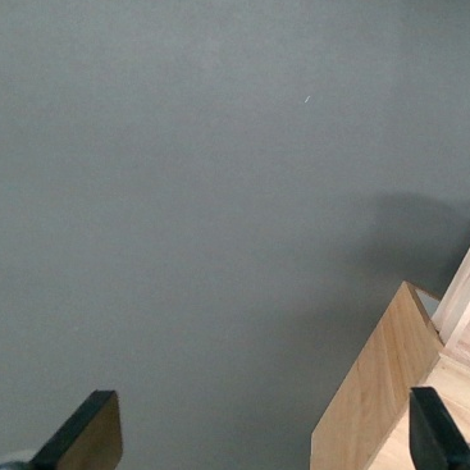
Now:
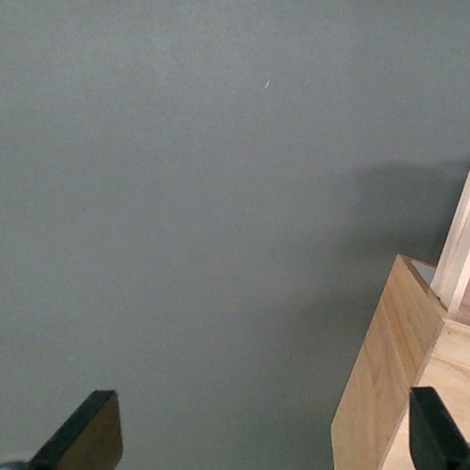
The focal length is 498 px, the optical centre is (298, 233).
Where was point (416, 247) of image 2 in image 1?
[423, 277]
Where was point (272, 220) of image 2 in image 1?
[289, 229]
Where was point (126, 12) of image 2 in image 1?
[184, 9]
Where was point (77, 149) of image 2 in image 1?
[115, 131]
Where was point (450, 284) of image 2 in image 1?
[451, 321]
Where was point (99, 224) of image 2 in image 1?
[124, 206]
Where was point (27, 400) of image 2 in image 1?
[26, 360]
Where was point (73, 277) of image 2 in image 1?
[91, 251]
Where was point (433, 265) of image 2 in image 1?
[437, 298]
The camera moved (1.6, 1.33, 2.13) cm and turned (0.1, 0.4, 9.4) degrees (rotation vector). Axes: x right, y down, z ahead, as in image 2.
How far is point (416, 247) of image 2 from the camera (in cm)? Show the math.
Same point in image 1: (423, 277)
Lens distortion: small
Corrected for the turn = (423, 277) rotated by (-0.1, -0.4, -9.4) degrees = (425, 257)
Disparity in y = 257 - 247 = 10 px
Pixels from centre = 257 - 233 = 24 px
Depth = (focal length * move down - pixels from centre * move ahead) / disparity = (498 * 1.33 - 24 * 2.13) / 10 = (662.34 - 51.12) / 10 = 611.22 / 10 = 61.1 cm
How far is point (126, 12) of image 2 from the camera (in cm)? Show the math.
Same point in image 1: (184, 9)
Lens distortion: small
Corrected for the turn = (184, 9) rotated by (-0.1, -0.4, -9.4) degrees = (145, 32)
Disparity in y = 32 - 12 = 20 px
Pixels from centre = 32 - 233 = -201 px
Depth = (focal length * move down - pixels from centre * move ahead) / disparity = (498 * 1.33 - (-201) * 2.13) / 20 = (662.34 - (-428.13)) / 20 = 1090.47 / 20 = 54.5 cm
